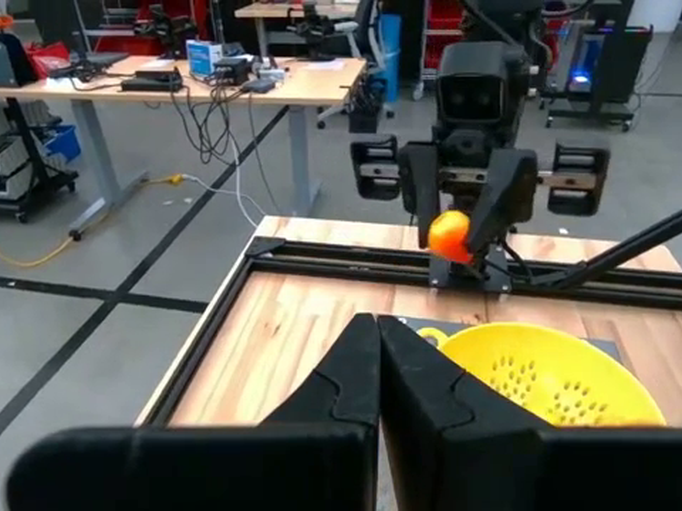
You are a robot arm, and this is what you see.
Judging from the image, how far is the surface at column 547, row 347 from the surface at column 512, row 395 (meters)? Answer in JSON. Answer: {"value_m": 0.05}
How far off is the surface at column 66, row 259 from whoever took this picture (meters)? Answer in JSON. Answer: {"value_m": 2.32}
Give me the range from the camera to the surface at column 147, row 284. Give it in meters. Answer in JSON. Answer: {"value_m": 2.13}
